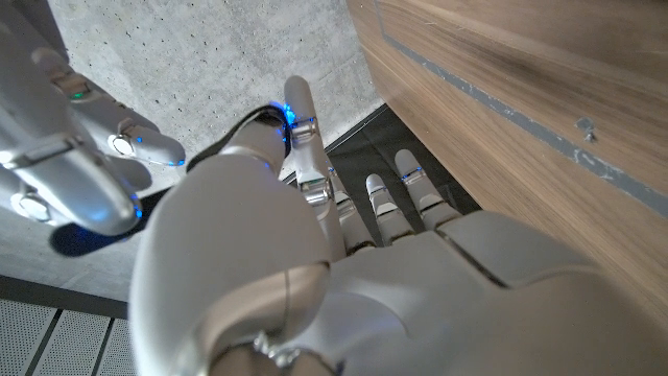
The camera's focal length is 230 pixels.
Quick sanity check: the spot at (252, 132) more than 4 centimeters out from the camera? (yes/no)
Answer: Yes
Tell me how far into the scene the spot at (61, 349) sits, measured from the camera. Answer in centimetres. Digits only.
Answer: 91.1
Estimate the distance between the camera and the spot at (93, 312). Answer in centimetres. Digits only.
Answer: 104.6
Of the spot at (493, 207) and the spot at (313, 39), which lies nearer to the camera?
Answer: spot at (493, 207)
